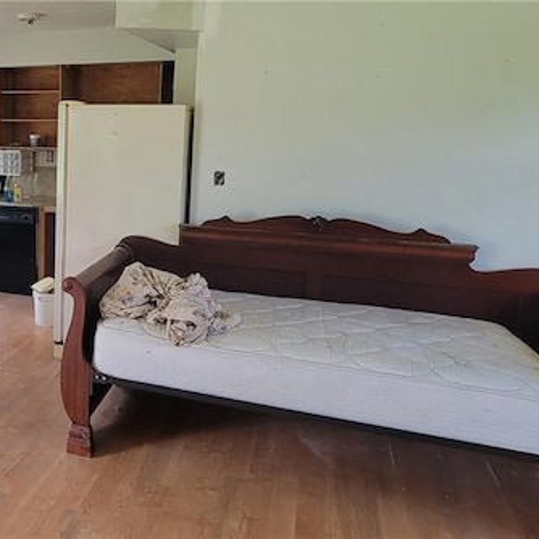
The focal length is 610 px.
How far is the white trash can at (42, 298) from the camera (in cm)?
425.0
